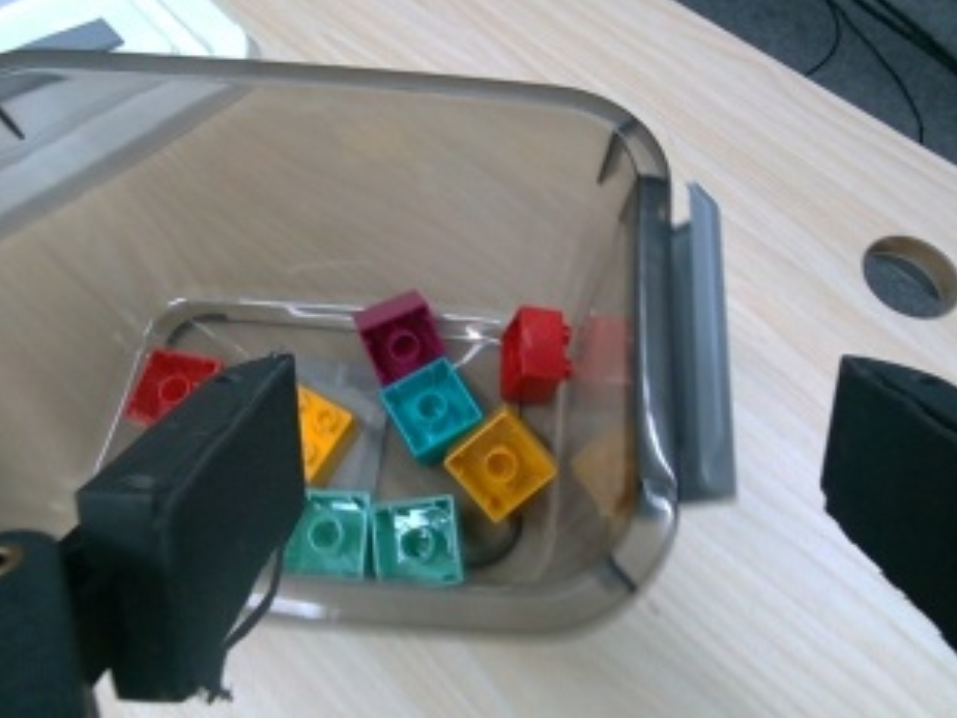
| the glossy yellow brick at pixel (501,464) grip opening | 3.4 centimeters |
| the glossy yellow brick at pixel (501,464) range from camera | 26.7 centimeters |
| lens-to-smooth teal plastic brick at pixel (414,523) distance | 26.2 centimeters |
